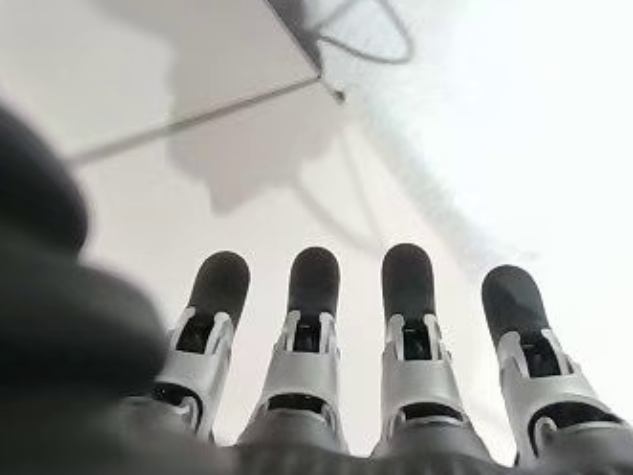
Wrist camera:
Compute the norm of the vector from pixel column 521, row 190 to pixel column 553, row 67. (Unit: inches) Tell me briefly.
Looks like 4.2 inches.
what is distance of pixel column 354, row 89 to the camera
(Unit: inches) Tell me briefly.
Looks like 21.4 inches.
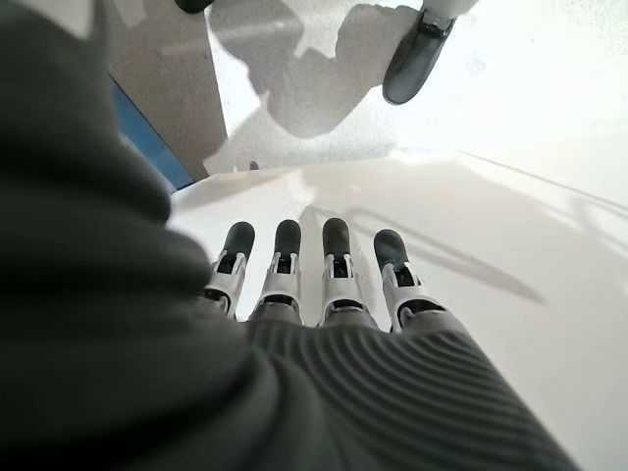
Compute the norm of the vector from pixel column 212, row 162 to pixel column 297, row 62. (Unit: inches) Tell me briefly.
Looks like 9.7 inches.
what is distance of pixel column 212, row 162 to the camera
(Unit: inches) Tell me briefly.
Looks like 23.6 inches.
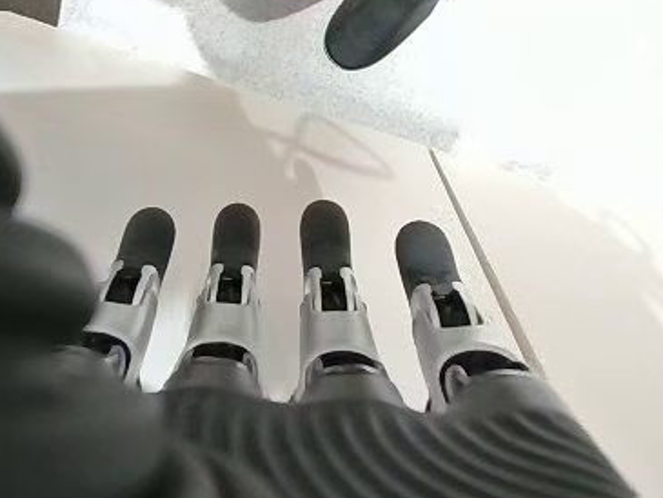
Compute the norm of the vector from pixel column 160, row 53 to pixel column 264, row 20. (Unit: inches) Tell me briefly.
Looks like 4.4 inches.
what is distance of pixel column 564, row 139 to the camera
(Unit: inches) Tell me briefly.
Looks like 21.4 inches.
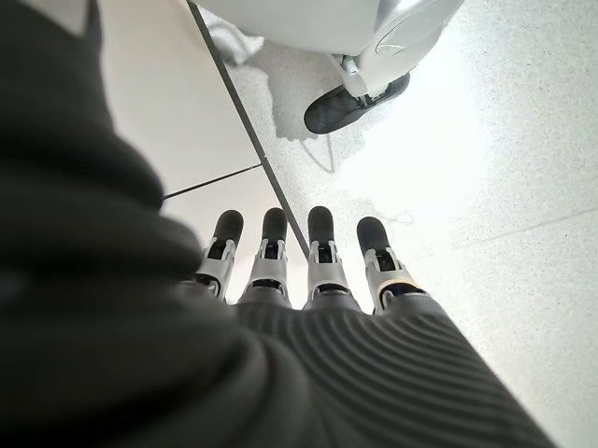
Compute the norm of the vector from pixel column 220, row 85 to pixel column 273, row 126. (Unit: inches) Tell me briefly.
Looks like 4.9 inches.
what is distance of pixel column 448, row 51 to the camera
(Unit: inches) Tell me briefly.
Looks like 16.5 inches.
